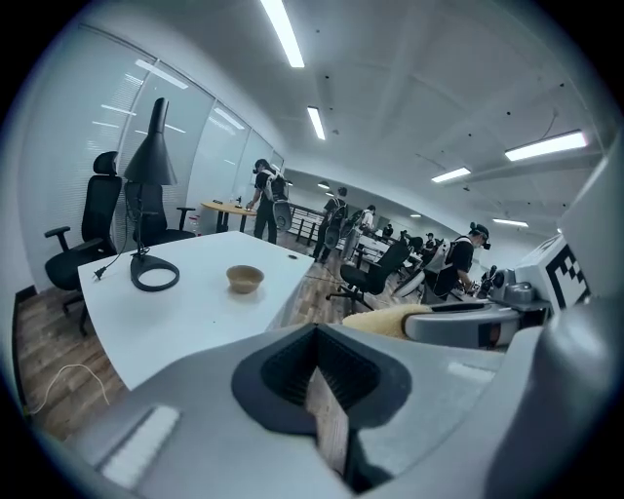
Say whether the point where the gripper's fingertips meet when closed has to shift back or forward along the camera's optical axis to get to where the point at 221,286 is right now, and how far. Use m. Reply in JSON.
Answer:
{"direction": "forward", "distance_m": 0.295}

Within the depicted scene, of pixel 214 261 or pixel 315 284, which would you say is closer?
pixel 214 261

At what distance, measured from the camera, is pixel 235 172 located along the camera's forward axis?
251.8cm

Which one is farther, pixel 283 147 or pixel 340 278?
pixel 283 147

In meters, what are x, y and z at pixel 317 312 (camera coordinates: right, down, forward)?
(0.046, 0.697, 1.582)

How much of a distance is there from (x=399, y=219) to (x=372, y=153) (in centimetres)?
208.8

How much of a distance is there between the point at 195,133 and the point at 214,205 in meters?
1.110

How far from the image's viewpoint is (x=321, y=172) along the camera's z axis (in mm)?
3934

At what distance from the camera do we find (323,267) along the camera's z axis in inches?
114.99

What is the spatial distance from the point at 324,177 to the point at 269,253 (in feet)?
12.717

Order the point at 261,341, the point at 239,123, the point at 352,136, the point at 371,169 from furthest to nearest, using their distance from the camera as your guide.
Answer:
the point at 371,169
the point at 352,136
the point at 239,123
the point at 261,341

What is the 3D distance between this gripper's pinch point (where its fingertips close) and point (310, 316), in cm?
152.5

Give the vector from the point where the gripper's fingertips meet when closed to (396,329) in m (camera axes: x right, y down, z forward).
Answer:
(0.072, 0.023, 0.010)

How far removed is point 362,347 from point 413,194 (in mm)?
4610

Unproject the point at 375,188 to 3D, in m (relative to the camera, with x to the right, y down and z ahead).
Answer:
(1.714, -1.705, 3.680)

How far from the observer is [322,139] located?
328.2 cm

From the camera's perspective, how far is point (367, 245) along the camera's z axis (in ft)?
11.851

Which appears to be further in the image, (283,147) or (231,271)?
(283,147)

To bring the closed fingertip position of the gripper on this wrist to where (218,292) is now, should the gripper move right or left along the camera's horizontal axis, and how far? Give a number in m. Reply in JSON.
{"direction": "left", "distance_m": 0.280}

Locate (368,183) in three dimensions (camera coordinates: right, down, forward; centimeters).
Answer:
(150.2, -184.0, 369.5)

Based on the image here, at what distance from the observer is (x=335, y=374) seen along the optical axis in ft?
0.254

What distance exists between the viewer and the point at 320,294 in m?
1.955

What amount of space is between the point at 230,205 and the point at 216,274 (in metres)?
2.259

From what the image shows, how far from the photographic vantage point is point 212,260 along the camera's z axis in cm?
51.3

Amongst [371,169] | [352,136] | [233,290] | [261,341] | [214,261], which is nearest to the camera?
[261,341]

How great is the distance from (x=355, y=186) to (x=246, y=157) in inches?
111.65

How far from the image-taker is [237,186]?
2.718 meters
